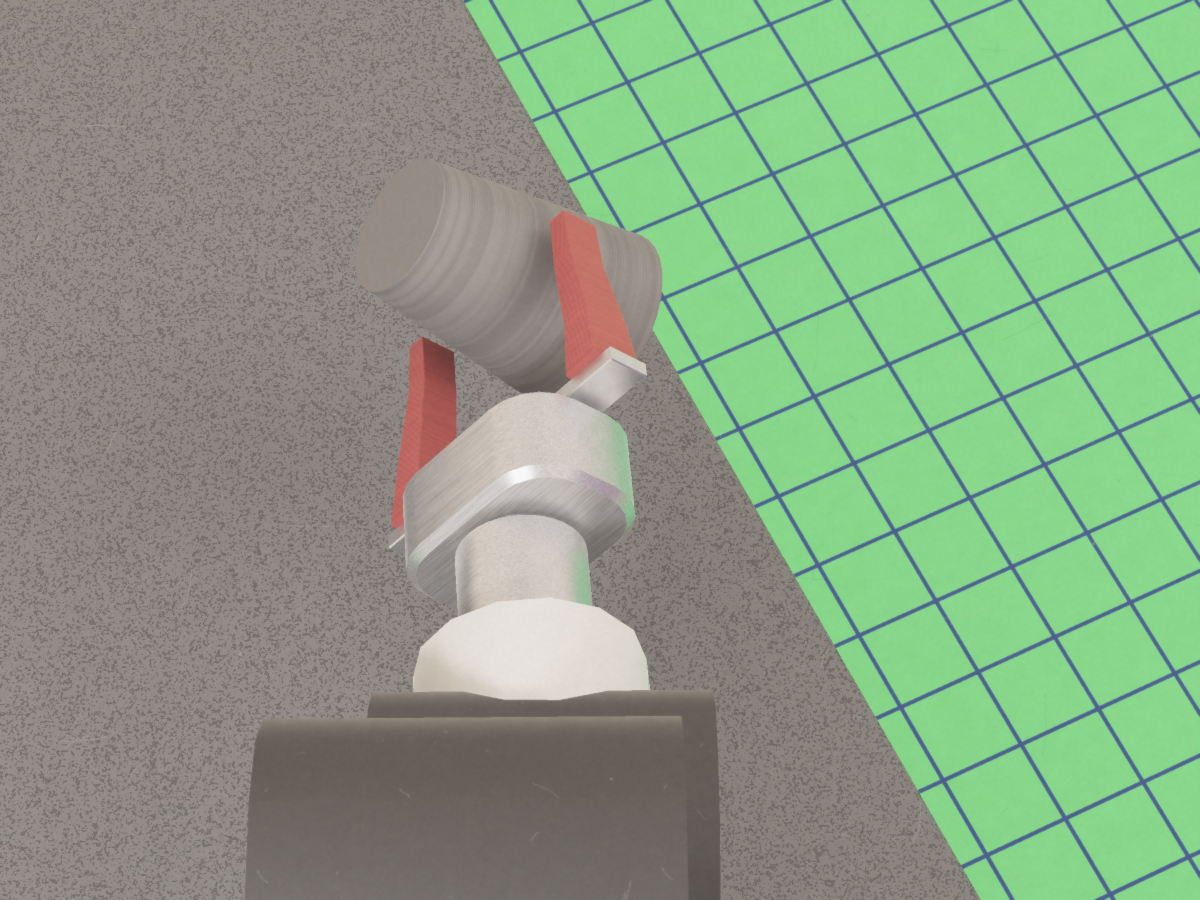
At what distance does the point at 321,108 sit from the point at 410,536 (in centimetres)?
30.9

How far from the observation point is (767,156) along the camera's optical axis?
2208 mm

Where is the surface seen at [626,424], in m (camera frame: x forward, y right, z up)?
(1.373, 0.010, 0.010)

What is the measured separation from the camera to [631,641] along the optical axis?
1.133 m

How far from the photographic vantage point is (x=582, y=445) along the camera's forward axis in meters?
1.165

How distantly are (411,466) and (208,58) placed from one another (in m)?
0.287

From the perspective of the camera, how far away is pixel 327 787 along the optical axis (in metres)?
0.866

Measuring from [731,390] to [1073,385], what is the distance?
20.5 cm

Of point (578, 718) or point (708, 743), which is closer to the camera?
point (578, 718)

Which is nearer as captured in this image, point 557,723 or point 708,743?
point 557,723

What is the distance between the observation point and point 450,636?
1123 mm

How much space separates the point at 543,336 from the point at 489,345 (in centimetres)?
1.9

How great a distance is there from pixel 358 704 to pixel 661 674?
113 mm

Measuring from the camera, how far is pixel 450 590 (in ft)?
3.923

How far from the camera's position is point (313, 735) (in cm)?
88.6

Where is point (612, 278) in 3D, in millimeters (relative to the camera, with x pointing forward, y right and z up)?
(1249, 4, 60)

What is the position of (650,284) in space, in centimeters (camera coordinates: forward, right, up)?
(125.8, 1.8, 5.9)

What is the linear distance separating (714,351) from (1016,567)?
0.744 ft

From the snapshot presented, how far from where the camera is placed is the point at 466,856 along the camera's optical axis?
0.856 m

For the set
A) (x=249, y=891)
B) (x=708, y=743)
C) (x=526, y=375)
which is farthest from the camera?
(x=526, y=375)

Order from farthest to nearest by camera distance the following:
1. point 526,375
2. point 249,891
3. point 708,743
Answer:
1. point 526,375
2. point 708,743
3. point 249,891

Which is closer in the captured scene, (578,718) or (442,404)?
(578,718)

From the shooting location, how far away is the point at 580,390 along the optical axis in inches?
46.40
